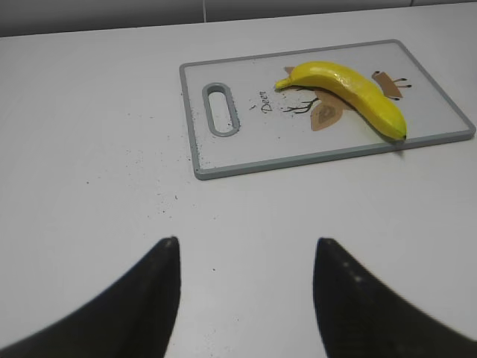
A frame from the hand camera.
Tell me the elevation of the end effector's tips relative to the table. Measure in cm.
22.3 centimeters.
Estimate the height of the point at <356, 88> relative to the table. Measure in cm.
3.6 centimeters.
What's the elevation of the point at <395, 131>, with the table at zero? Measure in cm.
3.0 centimeters.
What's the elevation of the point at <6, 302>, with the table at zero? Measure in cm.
0.0 centimeters.
